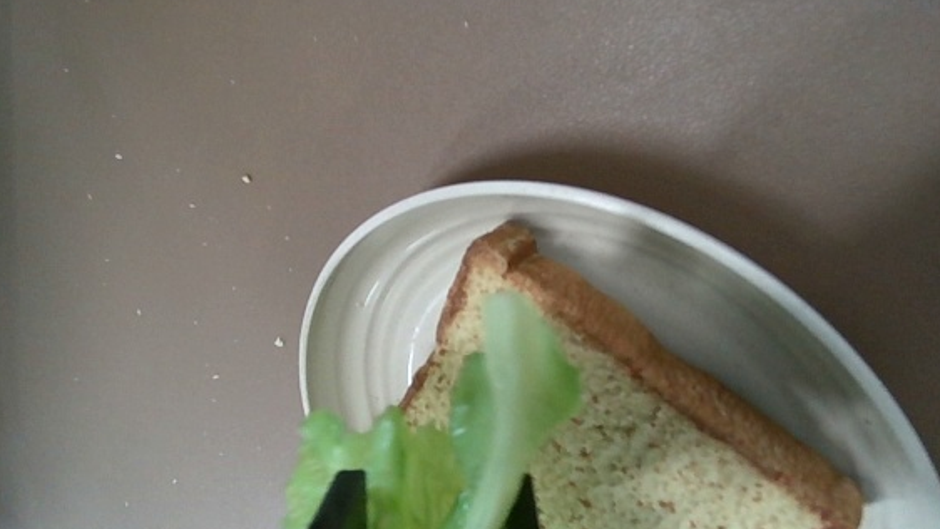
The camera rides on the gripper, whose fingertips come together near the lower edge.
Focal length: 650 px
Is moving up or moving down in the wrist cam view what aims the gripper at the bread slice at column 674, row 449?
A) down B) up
B
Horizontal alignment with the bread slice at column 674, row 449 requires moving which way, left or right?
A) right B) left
A
